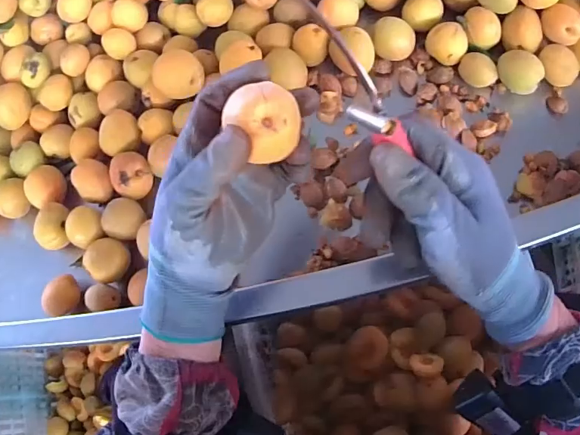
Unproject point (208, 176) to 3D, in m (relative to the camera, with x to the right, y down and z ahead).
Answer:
(-0.044, -0.022, 0.250)

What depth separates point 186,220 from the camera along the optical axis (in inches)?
10.06

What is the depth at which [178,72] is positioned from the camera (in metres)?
0.42

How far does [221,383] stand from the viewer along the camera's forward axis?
0.996ft

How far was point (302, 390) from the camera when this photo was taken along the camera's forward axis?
54.7cm

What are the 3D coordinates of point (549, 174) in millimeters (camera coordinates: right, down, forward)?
(240, -32, 380)

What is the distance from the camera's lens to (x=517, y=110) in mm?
423

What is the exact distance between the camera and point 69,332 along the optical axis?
379mm

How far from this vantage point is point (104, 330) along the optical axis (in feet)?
1.24

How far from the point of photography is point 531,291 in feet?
0.79

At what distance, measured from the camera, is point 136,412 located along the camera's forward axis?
0.921 ft

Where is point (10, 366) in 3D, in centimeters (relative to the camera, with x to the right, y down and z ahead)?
(-48.9, 28.3, 69.5)
